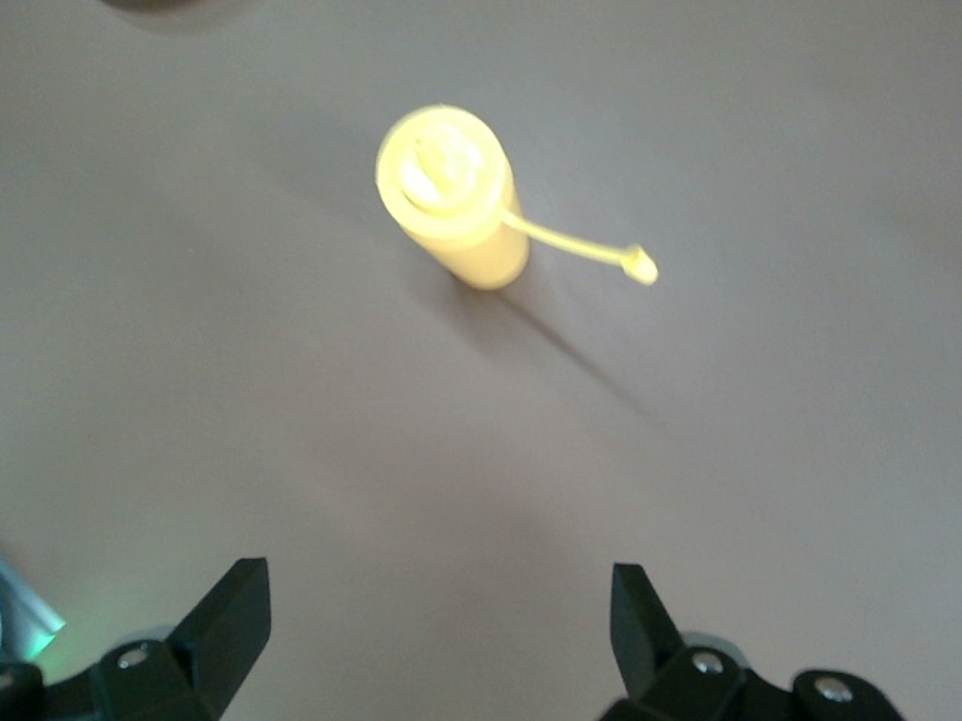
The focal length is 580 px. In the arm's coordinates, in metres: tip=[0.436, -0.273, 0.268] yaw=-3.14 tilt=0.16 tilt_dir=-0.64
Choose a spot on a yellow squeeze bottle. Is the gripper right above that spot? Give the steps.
Yellow squeeze bottle: at (445, 181)
Going straight down, the gripper lands at: (513, 435)
Gap right in the picture ≈ -0.017 m
Gap up in the picture ≈ 0.139 m
Picture right, in the arm's axes = (cos(yaw), sin(yaw)) = (cos(-3.14), sin(-3.14)) = (-1.000, -0.002)
Picture up, in the arm's axes = (-sin(yaw), cos(yaw)) = (0.002, -1.000)
Move = gap right × picture right + gap up × picture up = -0.017 × (-1.000, -0.002) + 0.139 × (0.002, -1.000) = (0.017, -0.139) m
New position = tip + move = (0.436, -0.273) + (0.017, -0.139) = (0.453, -0.412) m
Length of the move = √(0.017² + (-0.139)²) = 0.140 m
Lined up (within 0.02 m)? 0.140 ≥ 0.02, so no
